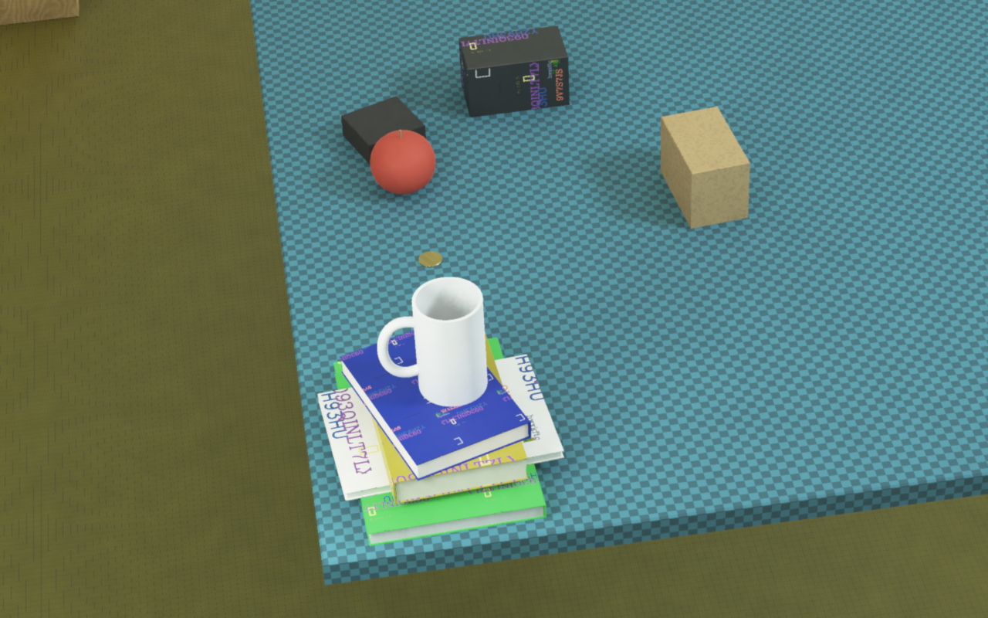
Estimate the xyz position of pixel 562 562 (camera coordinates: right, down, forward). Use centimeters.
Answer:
(9.7, 35.9, 331.4)

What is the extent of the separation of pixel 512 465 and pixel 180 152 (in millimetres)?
2040

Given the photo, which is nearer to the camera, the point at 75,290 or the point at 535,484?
the point at 535,484

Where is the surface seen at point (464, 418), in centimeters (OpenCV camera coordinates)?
(-2.8, 10.3, 220.3)

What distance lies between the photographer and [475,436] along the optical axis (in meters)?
2.183

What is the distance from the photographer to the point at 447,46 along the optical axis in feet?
9.239

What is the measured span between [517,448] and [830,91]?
2.423 ft

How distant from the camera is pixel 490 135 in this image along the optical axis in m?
2.674

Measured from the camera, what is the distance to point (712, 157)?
2499mm

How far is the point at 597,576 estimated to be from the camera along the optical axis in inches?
129.55

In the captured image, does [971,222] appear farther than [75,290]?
No

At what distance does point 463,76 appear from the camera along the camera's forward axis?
8.903 ft

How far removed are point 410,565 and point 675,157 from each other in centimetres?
59.9

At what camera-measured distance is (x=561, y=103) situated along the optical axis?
2.710 meters

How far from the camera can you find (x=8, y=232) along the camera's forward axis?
3950mm

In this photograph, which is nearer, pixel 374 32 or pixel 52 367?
pixel 374 32

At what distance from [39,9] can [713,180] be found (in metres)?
2.264

